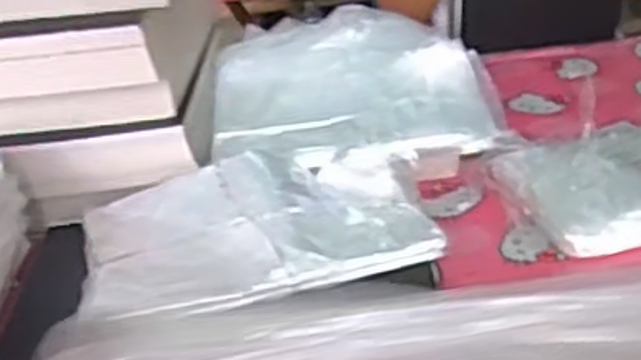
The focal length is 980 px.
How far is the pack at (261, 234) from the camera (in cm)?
93.5
